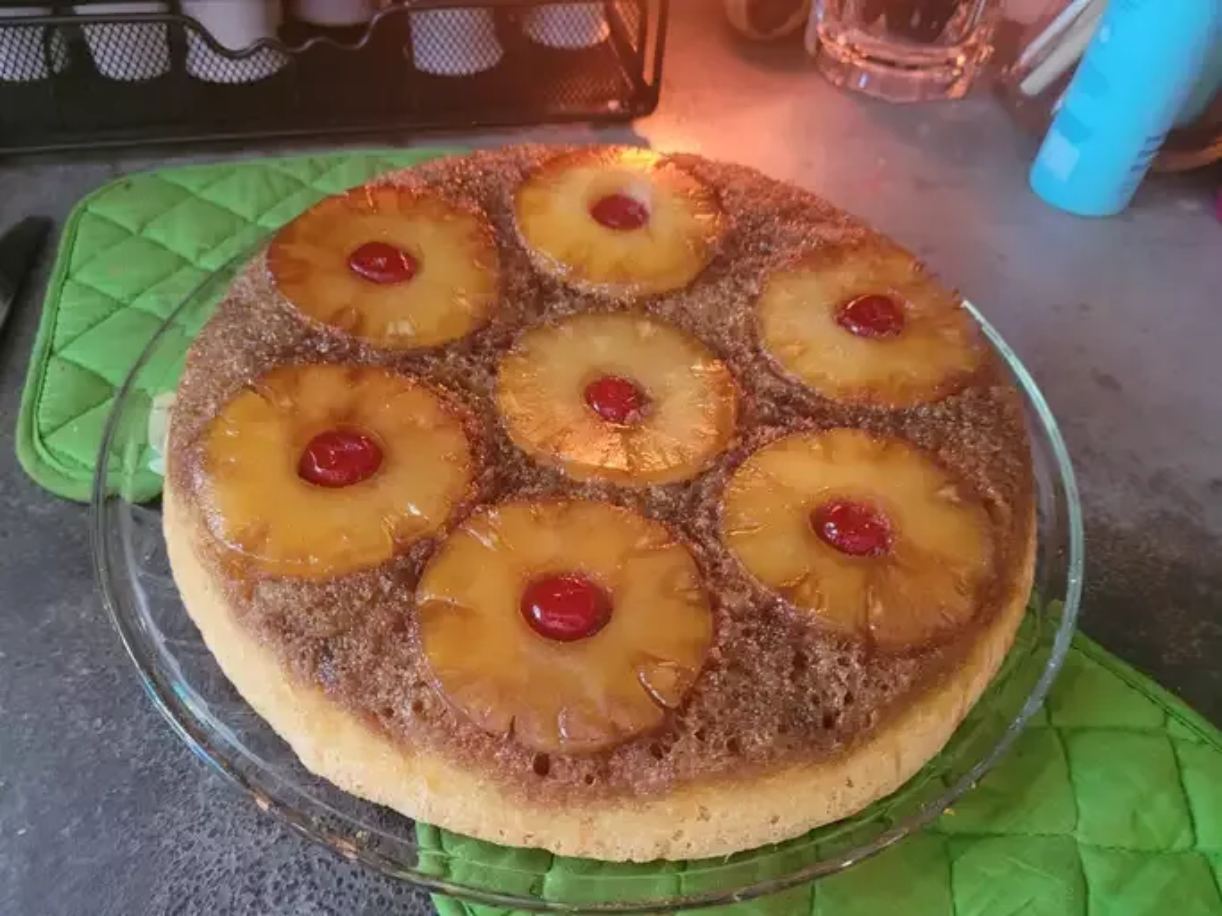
Prompt: Can you tell me whether the green quilted pot holder at pixel (145, 285) or the red cherry in pineapple center at pixel (566, 607) is closer to the camera?
Response: The red cherry in pineapple center

Prompt: Tell me how far into the scene the baked cake at pixel (602, 505) sits, measured from the camera. Give it in centimetres.
Response: 49.6 centimetres

Prompt: Is the pineapple ring at pixel (553, 668)'s width bigger than 3 centimetres?
Response: Yes

Prompt: I'm about to grab the baked cake at pixel (602, 505). How wide is it, in centimetres?
Response: 23.9 centimetres

